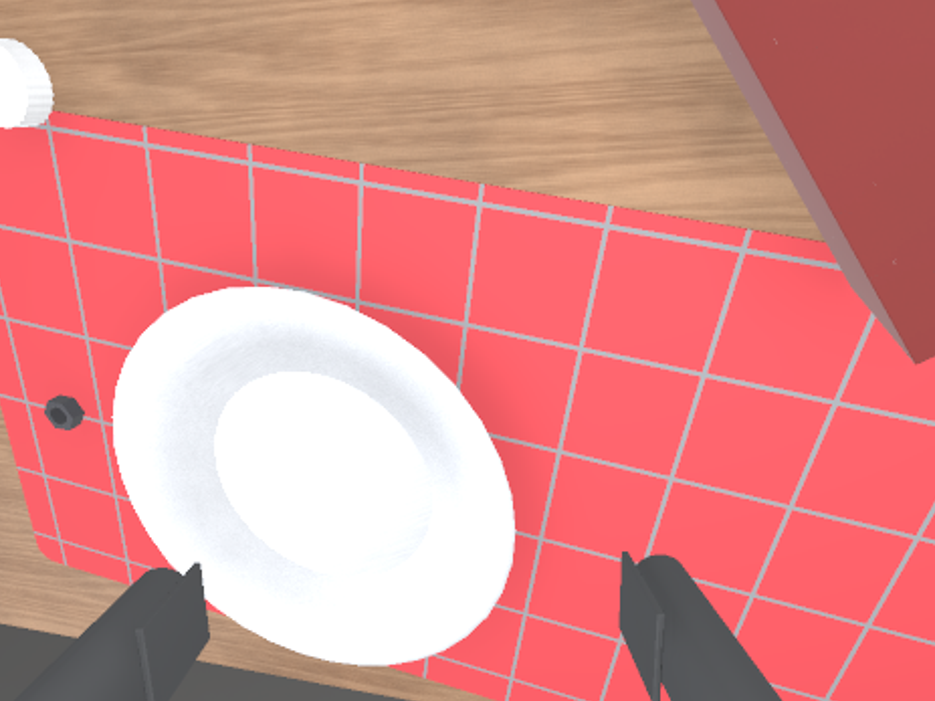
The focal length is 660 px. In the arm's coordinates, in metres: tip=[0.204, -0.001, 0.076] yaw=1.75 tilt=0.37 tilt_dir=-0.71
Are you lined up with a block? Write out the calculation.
Block: pixel (931, 118)
Spot straight below the gripper: (557, 321)
Offset right in the image ≈ 0.090 m
Offset up in the image ≈ 0.076 m
Image right, in the arm's axes = (cos(yaw), sin(yaw)) = (cos(1.75), sin(1.75)) = (-0.178, 0.984)
Image up, in the arm's axes = (-sin(yaw), cos(yaw)) = (-0.984, -0.178)
Move = offset right × image right + offset up × image up = 0.090 × (-0.178, 0.984) + 0.076 × (-0.984, -0.178) = (-0.091, 0.075) m
Goal = tip + move = (0.204, -0.001) + (-0.091, 0.075) = (0.113, 0.074) m
Length of the move = √((-0.091)² + 0.075²) = 0.118 m
Lined up (within 0.02 m)? 0.118 ≥ 0.02, so no
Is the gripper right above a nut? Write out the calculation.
Nut: pixel (63, 413)
Spot straight below the gripper: (557, 321)
Offset right in the image ≈ -0.268 m
Offset up in the image ≈ -0.070 m
Image right, in the arm's axes = (cos(yaw), sin(yaw)) = (cos(1.75), sin(1.75)) = (-0.178, 0.984)
Image up, in the arm's axes = (-sin(yaw), cos(yaw)) = (-0.984, -0.178)
Move = offset right × image right + offset up × image up = -0.268 × (-0.178, 0.984) + (-0.070) × (-0.984, -0.178) = (0.117, -0.251) m
Goal = tip + move = (0.204, -0.001) + (0.117, -0.251) = (0.321, -0.252) m
Length of the move = √(0.117² + (-0.251)²) = 0.277 m
Lined up (within 0.02 m)? 0.277 ≥ 0.02, so no
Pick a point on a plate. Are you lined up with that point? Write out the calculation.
Plate: pixel (314, 475)
Spot straight below the gripper: (557, 321)
Offset right in the image ≈ -0.117 m
Offset up in the image ≈ -0.086 m
Image right, in the arm's axes = (cos(yaw), sin(yaw)) = (cos(1.75), sin(1.75)) = (-0.178, 0.984)
Image up, in the arm's axes = (-sin(yaw), cos(yaw)) = (-0.984, -0.178)
Move = offset right × image right + offset up × image up = -0.117 × (-0.178, 0.984) + (-0.086) × (-0.984, -0.178) = (0.105, -0.100) m
Goal = tip + move = (0.204, -0.001) + (0.105, -0.100) = (0.309, -0.101) m
Length of the move = √(0.105² + (-0.100)²) = 0.145 m
Lined up (within 0.02 m)? 0.145 ≥ 0.02, so no
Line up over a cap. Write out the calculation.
Cap: pixel (5, 81)
Spot straight below the gripper: (557, 321)
Offset right in the image ≈ -0.227 m
Offset up in the image ≈ 0.089 m
Image right, in the arm's axes = (cos(yaw), sin(yaw)) = (cos(1.75), sin(1.75)) = (-0.178, 0.984)
Image up, in the arm's axes = (-sin(yaw), cos(yaw)) = (-0.984, -0.178)
Move = offset right × image right + offset up × image up = -0.227 × (-0.178, 0.984) + 0.089 × (-0.984, -0.178) = (-0.047, -0.239) m
Goal = tip + move = (0.204, -0.001) + (-0.047, -0.239) = (0.157, -0.240) m
Length of the move = √((-0.047)² + (-0.239)²) = 0.244 m
Lined up to begin with (within 0.02 m)? 0.244 ≥ 0.02, so no
